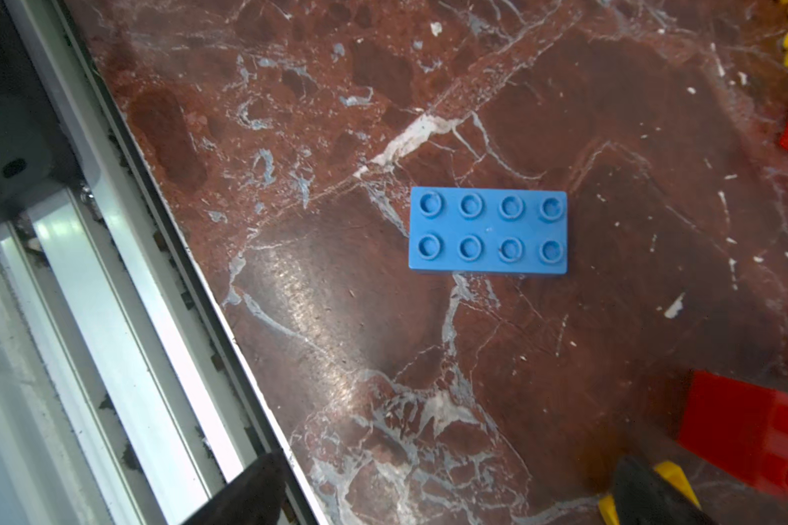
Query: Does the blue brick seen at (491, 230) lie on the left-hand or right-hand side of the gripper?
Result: Right
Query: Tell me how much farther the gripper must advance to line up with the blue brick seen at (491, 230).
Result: 6.8 centimetres
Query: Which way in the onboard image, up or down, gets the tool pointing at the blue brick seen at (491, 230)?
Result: Up
